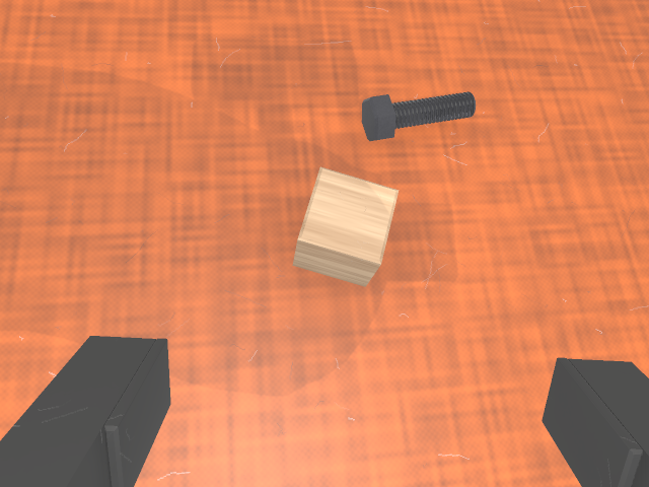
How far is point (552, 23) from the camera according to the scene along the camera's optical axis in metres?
0.28

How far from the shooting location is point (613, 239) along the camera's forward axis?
0.23 metres

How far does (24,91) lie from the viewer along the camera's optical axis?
222 mm

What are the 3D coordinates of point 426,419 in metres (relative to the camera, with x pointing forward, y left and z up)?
(0.192, -0.039, -0.067)

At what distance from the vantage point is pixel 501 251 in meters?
0.22

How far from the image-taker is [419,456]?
18.7 cm

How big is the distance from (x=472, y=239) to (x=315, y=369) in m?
0.09

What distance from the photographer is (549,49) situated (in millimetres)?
269

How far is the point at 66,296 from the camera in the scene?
0.633 feet

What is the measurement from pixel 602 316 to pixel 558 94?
0.375 feet

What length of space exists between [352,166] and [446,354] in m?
0.09

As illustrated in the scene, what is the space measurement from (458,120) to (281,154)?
0.09 m

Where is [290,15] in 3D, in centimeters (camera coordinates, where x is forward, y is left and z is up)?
(25.6, 1.7, 11.5)

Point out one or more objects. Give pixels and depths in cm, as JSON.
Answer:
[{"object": "block", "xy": [345, 227], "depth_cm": 18.3}, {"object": "bolt", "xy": [412, 113], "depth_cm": 22.6}]

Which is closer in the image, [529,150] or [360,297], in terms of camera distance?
[360,297]

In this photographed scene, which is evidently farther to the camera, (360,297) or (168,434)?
(360,297)

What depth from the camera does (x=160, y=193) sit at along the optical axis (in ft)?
0.70
